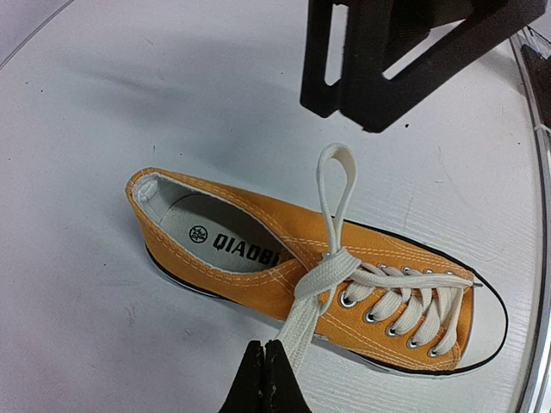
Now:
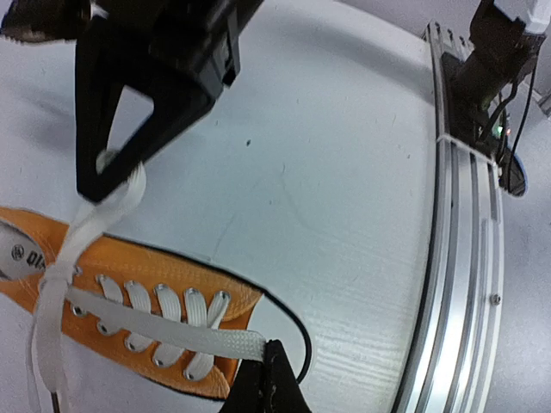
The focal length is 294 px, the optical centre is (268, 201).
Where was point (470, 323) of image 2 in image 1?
out of view
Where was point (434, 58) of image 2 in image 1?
[515, 50]
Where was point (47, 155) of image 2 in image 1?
[187, 130]
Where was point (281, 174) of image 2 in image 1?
[439, 156]
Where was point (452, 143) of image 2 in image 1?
[547, 132]
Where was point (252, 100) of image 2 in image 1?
hidden
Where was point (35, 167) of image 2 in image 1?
[174, 143]
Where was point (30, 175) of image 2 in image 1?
[168, 152]
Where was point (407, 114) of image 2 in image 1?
[509, 103]
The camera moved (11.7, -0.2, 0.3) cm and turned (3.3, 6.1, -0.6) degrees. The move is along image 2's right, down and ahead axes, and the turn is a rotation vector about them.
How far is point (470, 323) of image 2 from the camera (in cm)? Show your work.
In image 1: out of view, so can't triangulate
Depth ~ 19.3 cm
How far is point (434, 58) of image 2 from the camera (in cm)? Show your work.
In image 1: (515, 50)
Lens distortion: too large to triangulate
Depth ~ 38.0 cm
